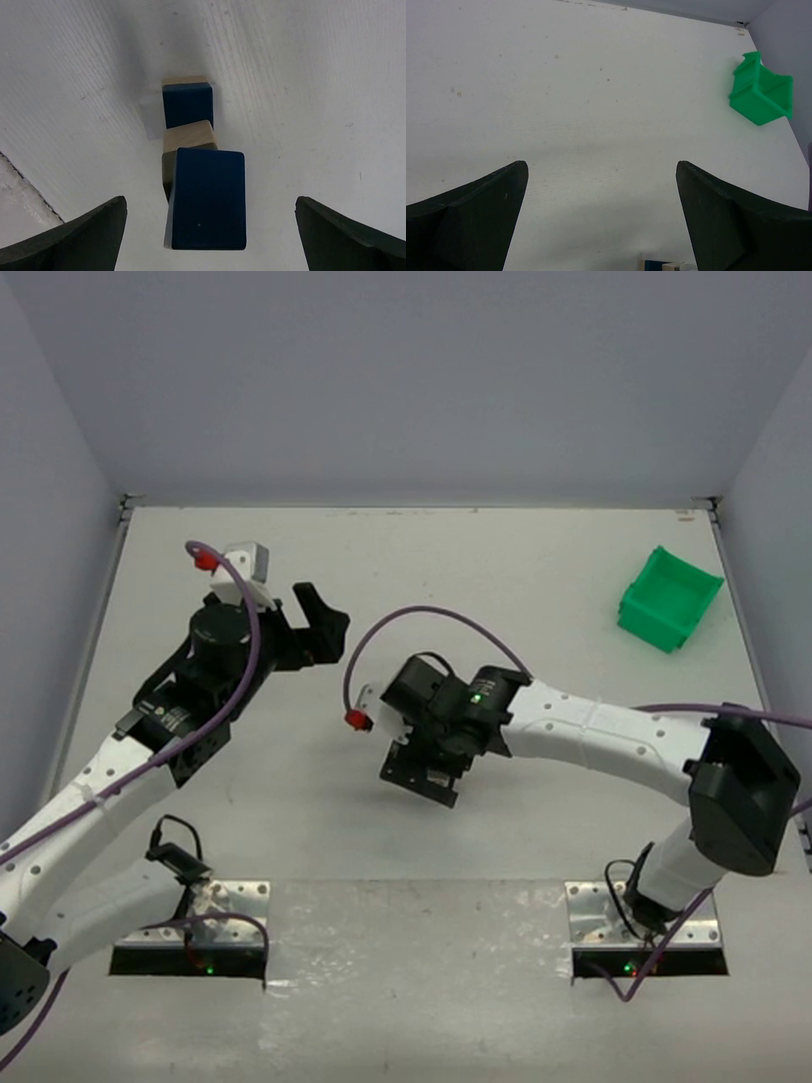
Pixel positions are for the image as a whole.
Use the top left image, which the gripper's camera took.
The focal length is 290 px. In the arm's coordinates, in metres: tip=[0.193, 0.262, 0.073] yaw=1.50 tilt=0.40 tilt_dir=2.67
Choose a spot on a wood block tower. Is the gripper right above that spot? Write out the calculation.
Wood block tower: pixel (204, 193)
Spot straight below the gripper: (196, 129)
Error right in the picture ≈ -0.008 m, ignoring height (the point only appears right of the landing spot because of the viewpoint)
Error up in the picture ≈ 0.023 m, ignoring height (the point only appears below the landing spot because of the viewpoint)
Picture right, in the arm's axes = (cos(yaw), sin(yaw)) = (cos(1.50), sin(1.50)) = (0.071, 0.997)
Picture up, in the arm's axes = (-sin(yaw), cos(yaw)) = (-0.997, 0.071)
Move = error right × picture right + error up × picture up = -0.008 × (0.071, 0.997) + 0.023 × (-0.997, 0.071) = (-0.023, -0.006) m
Target = tip + move = (0.193, 0.262) + (-0.023, -0.006) = (0.170, 0.256) m
Length of the move = √((-0.023)² + (-0.006)²) = 0.024 m
Lined up (within 0.02 m)? 0.024 ≥ 0.02, so no
